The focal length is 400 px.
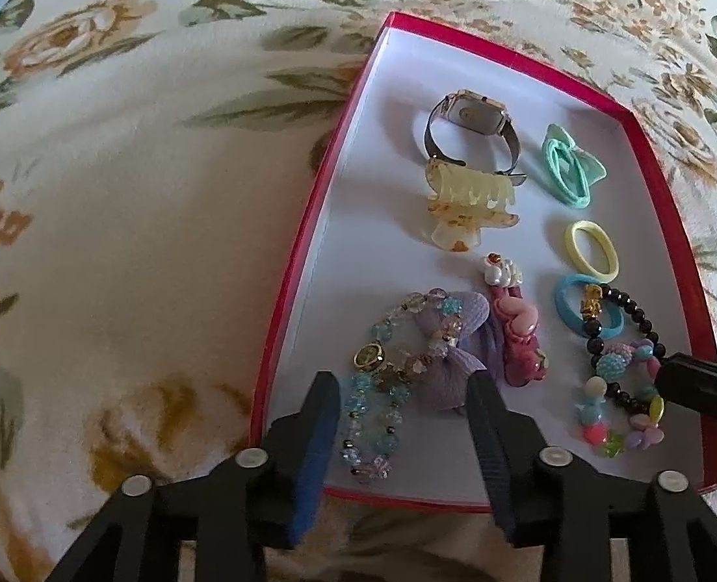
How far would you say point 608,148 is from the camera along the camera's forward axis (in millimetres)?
250

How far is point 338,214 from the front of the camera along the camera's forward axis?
0.574ft

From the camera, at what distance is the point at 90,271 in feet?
0.514

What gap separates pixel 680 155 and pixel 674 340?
8.76 inches

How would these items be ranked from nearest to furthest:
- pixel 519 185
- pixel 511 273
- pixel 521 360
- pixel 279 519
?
pixel 279 519, pixel 521 360, pixel 511 273, pixel 519 185

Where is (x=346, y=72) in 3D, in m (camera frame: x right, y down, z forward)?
(-0.011, -0.139, 0.230)

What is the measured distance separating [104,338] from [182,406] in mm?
48

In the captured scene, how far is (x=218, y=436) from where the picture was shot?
12.6 cm

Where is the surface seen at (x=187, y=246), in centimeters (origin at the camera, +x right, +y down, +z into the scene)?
(-7.3, -1.8, 15.9)

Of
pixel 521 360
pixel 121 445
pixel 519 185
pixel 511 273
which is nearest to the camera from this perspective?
pixel 121 445

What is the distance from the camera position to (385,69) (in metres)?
0.238

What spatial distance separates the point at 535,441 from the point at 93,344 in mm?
161

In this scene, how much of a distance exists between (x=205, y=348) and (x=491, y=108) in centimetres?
19.7

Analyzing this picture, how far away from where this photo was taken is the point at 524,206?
0.662ft

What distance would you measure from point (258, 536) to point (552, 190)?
0.743 ft

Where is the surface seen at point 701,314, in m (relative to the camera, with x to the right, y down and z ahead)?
(0.189, 0.015, 0.163)

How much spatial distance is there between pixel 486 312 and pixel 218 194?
0.417 feet

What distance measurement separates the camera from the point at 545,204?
0.676ft

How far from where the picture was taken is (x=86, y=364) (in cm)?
13.4

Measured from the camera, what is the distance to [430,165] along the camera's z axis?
165 millimetres

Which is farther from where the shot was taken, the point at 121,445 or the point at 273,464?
the point at 121,445

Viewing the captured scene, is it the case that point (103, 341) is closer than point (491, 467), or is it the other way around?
point (491, 467)

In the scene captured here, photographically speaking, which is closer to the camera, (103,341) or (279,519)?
(279,519)
